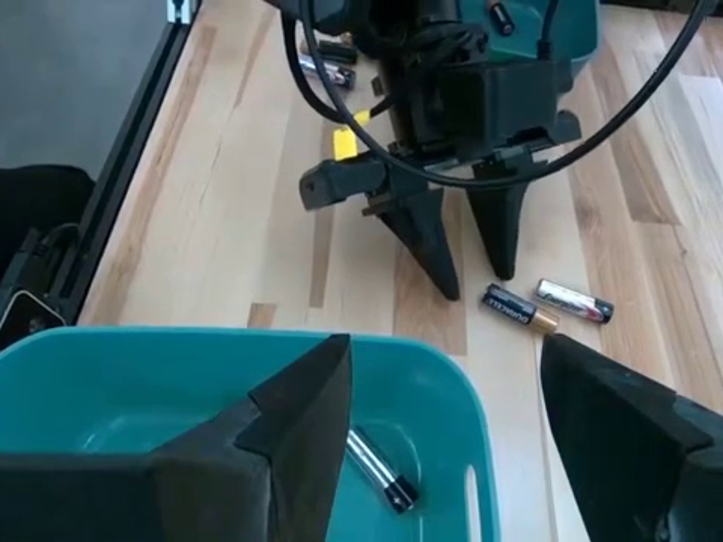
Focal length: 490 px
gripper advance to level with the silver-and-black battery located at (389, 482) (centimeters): 9.6
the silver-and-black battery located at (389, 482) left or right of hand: left
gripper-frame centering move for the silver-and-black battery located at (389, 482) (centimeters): left 1.6, down 12.9
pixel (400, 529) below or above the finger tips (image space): below
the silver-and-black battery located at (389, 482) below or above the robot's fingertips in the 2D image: below
